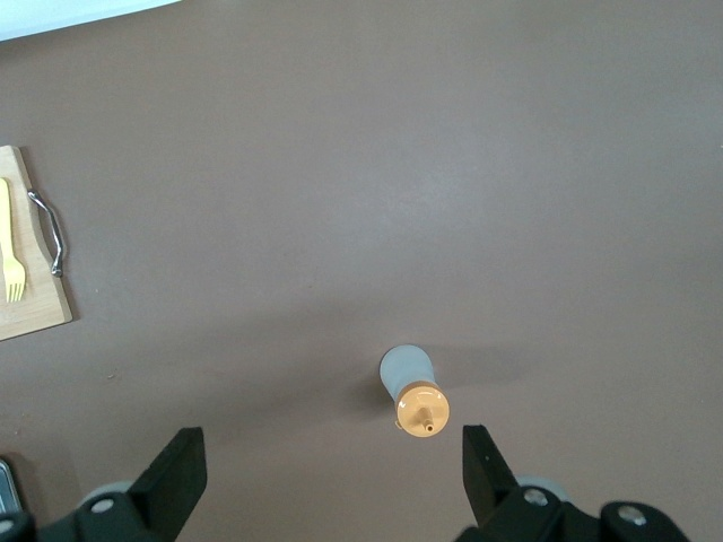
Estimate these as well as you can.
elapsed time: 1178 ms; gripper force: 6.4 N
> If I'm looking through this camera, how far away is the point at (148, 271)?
585 mm
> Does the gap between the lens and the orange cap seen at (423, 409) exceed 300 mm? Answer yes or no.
yes
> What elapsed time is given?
The elapsed time given is 1178 ms.
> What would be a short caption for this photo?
Robot gripper above a tabletop
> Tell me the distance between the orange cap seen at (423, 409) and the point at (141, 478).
352 mm
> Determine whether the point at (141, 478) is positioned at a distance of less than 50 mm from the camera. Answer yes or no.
no
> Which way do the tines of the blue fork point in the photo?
The fork is yellow; its tines point down
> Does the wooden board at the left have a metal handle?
Yes, it does
